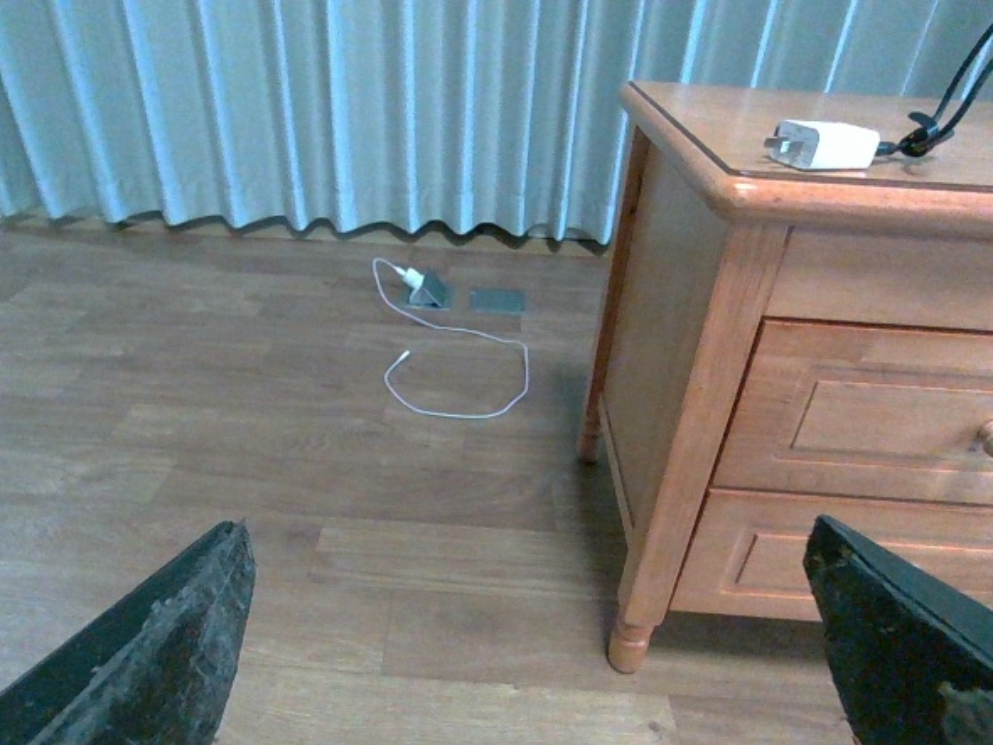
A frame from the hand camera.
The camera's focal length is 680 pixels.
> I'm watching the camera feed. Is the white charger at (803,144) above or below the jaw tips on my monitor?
above
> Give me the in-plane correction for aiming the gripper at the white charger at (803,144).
19.9 centimeters right, 1.0 centimeters up
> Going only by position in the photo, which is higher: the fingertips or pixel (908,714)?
the fingertips
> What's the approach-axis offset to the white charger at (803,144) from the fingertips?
34.4 centimeters
